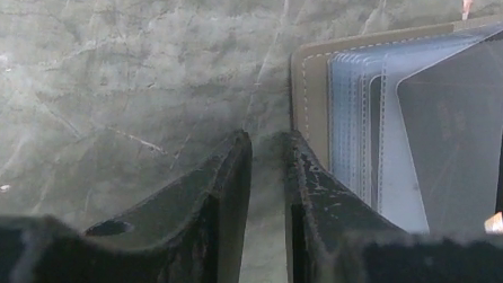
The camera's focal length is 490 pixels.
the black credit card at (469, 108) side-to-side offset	0.07 m to the right
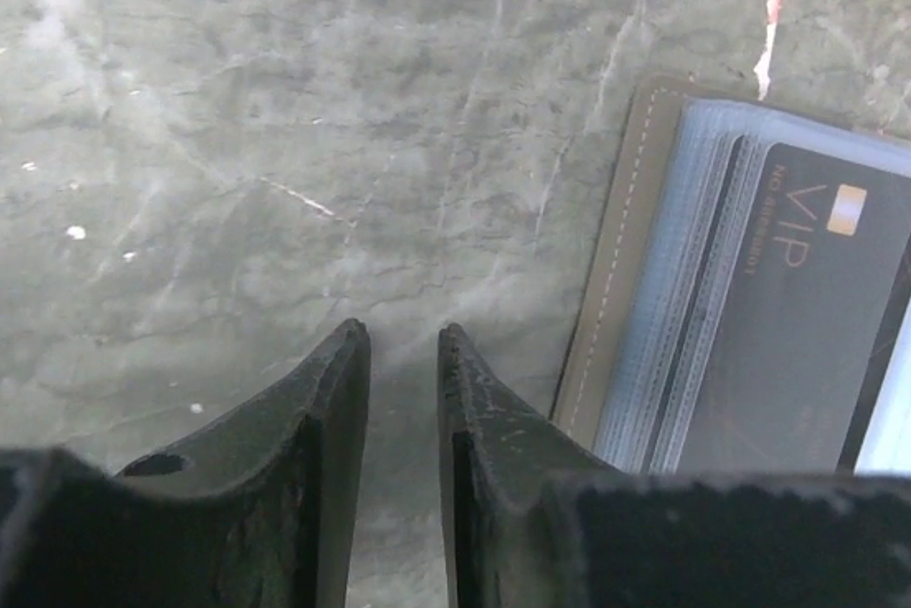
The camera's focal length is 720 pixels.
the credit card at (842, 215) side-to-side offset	0.10 m to the right
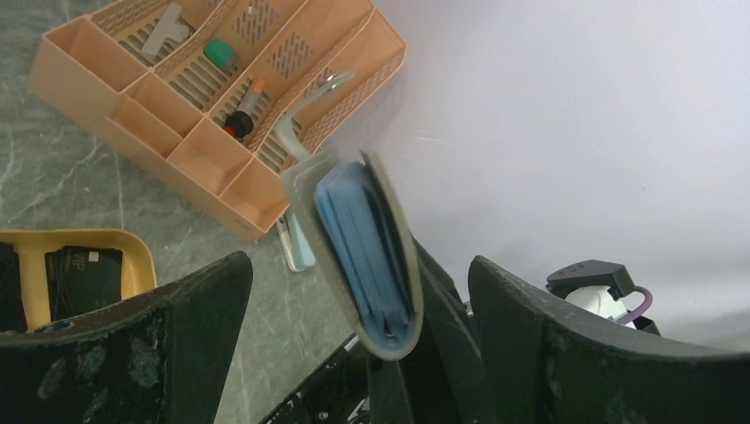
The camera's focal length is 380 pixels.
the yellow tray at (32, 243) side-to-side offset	0.33 m to the left
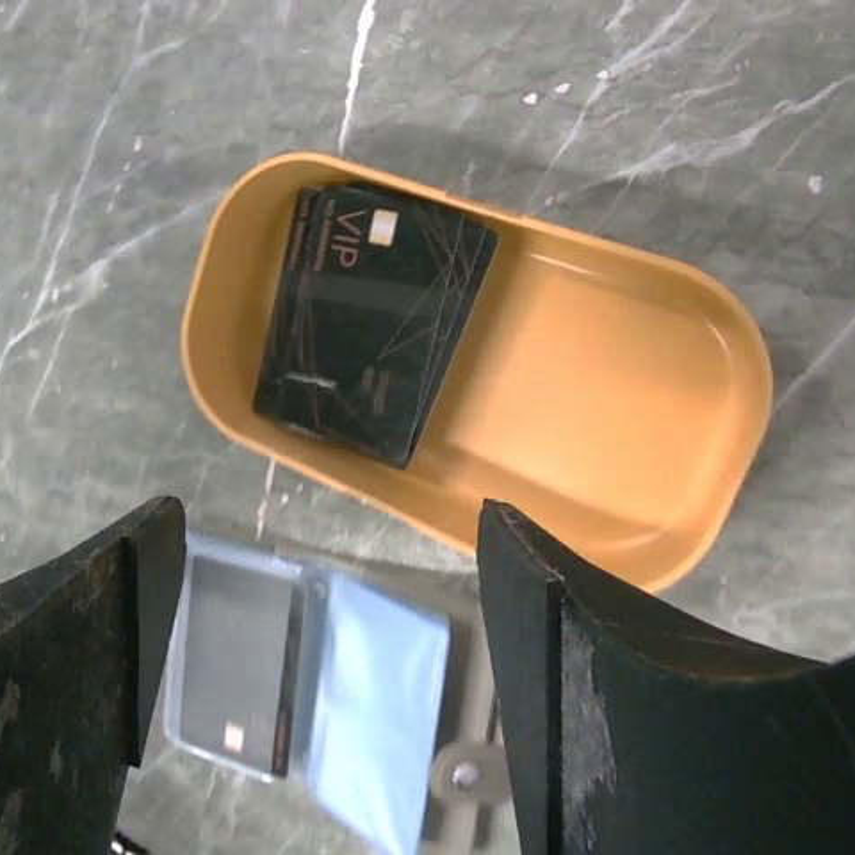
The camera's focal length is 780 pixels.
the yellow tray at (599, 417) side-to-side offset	0.09 m to the right
